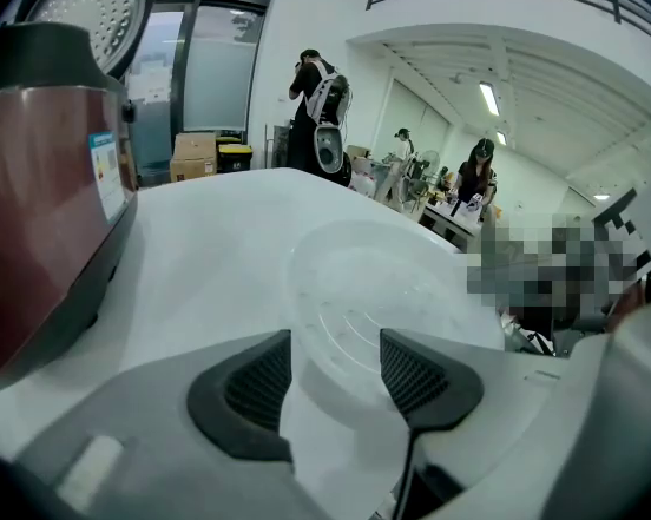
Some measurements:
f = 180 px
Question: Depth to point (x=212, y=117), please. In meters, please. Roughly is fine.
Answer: 1.72 m

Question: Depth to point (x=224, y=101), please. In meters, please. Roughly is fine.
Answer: 1.65 m

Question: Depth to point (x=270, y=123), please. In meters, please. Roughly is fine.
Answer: 1.95 m

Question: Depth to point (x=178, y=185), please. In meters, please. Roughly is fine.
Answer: 0.33 m

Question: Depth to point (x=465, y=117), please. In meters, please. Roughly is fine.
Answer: 3.34 m

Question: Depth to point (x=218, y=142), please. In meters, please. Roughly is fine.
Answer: 1.99 m

